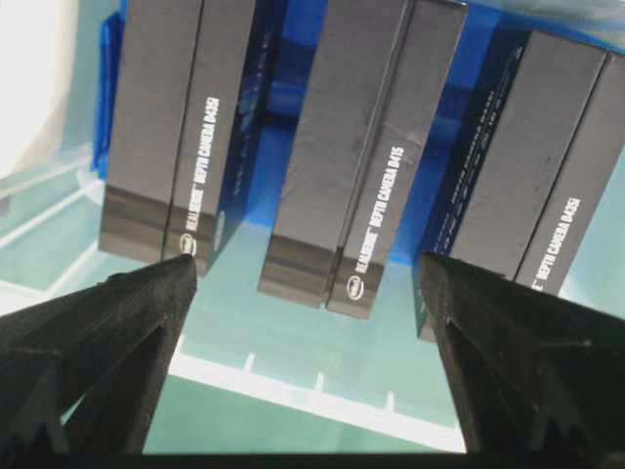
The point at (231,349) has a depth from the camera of 28 cm.
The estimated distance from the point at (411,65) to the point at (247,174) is 12 cm.
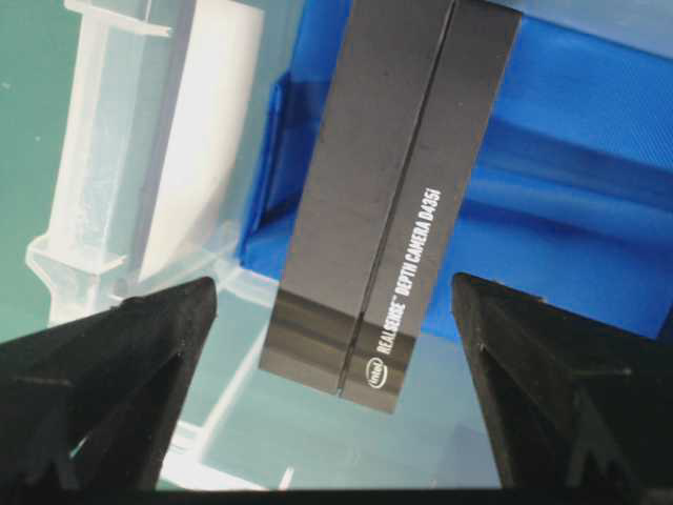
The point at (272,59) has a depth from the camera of 28 cm.
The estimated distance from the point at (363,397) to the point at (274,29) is 15 cm.
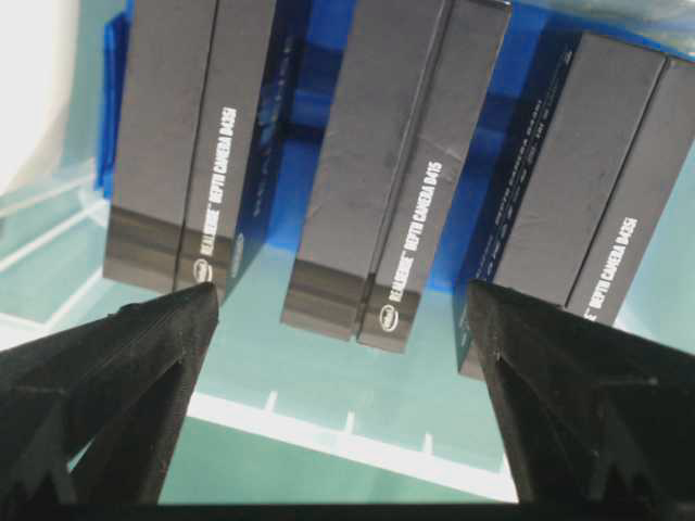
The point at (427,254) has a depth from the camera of 28 cm.
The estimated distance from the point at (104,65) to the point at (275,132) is 9 cm.
